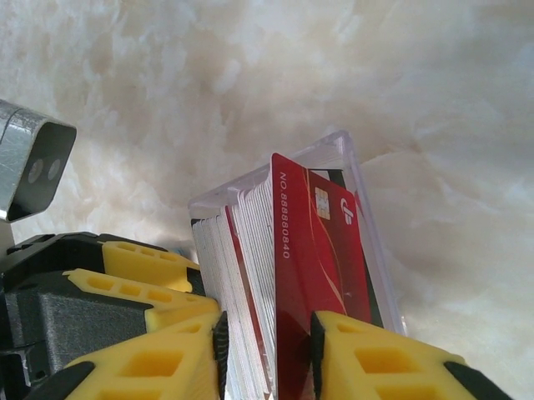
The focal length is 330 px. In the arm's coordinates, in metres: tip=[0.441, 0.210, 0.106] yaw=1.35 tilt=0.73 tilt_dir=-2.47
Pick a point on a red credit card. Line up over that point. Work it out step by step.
Red credit card: at (321, 250)
Where the gripper would land: (370, 268)
Error right in the image ~ 0.004 m
Error up in the image ~ 0.018 m
Image right, in the arm's axes = (cos(yaw), sin(yaw)) = (cos(1.35), sin(1.35)) = (0.219, 0.976)
Image up, in the arm's axes = (-sin(yaw), cos(yaw)) = (-0.976, 0.219)
Move = error right * image right + error up * image up = 0.004 * (0.219, 0.976) + 0.018 * (-0.976, 0.219) = (-0.017, 0.008) m
New position = tip + move = (0.441, 0.210) + (-0.017, 0.008) = (0.424, 0.218) m
Distance to move = sqrt((-0.017)**2 + 0.008**2) = 0.019 m
Already lined up (within 0.02 m)? 0.019 < 0.02, so yes
